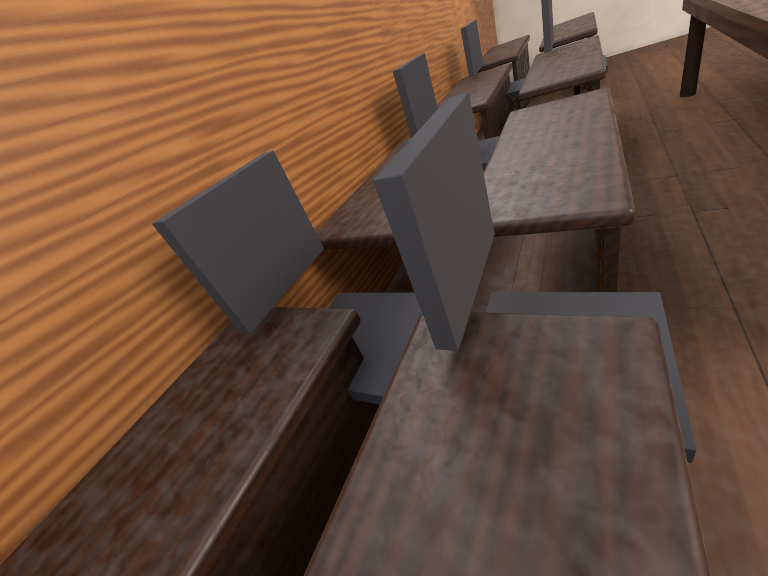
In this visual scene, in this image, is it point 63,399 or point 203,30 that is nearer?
point 63,399

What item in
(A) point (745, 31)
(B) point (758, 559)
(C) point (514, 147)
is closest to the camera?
(B) point (758, 559)

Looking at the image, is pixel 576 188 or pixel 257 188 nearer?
pixel 257 188

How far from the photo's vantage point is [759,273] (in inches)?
56.12

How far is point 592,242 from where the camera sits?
192.4 centimetres

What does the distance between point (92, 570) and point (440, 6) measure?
13.520 feet

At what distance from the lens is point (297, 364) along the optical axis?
2.955ft

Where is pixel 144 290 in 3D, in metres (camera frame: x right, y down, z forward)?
(-0.703, 0.007, 1.014)

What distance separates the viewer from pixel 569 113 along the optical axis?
65.74 inches

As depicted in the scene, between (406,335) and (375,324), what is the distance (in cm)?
14.2

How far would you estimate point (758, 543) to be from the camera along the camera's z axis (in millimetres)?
850

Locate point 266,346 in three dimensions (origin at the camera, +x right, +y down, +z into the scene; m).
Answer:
(-0.344, 0.171, 1.010)

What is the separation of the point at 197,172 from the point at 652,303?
141.2 cm

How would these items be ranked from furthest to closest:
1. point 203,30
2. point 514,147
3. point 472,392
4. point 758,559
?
1. point 514,147
2. point 203,30
3. point 758,559
4. point 472,392

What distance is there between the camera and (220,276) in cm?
93.5

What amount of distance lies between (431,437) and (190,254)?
71.3cm

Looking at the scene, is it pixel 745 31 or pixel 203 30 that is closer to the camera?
pixel 203 30

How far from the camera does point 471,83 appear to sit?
3115 mm

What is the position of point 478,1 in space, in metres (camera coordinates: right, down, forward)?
(1.179, -3.573, 4.305)

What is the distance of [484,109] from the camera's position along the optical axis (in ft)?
8.03

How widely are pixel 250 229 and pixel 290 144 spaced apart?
682 mm

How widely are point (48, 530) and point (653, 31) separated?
6943mm

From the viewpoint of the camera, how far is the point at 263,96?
1397mm
